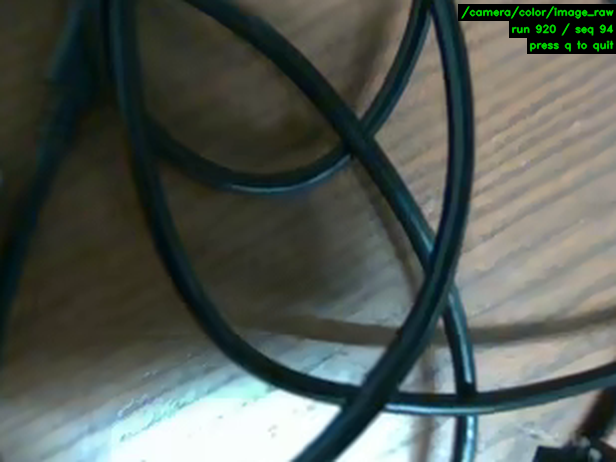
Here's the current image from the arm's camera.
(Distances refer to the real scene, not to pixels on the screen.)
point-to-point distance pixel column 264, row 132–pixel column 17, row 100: 1.9 in
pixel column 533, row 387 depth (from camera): 5.8 in
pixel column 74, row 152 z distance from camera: 4.7 in
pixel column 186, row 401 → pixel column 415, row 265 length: 2.2 in
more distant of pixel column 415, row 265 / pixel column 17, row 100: pixel column 415, row 265
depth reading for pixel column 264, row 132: 5.1 in
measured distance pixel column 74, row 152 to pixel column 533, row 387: 4.3 in
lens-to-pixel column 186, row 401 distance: 5.1 in
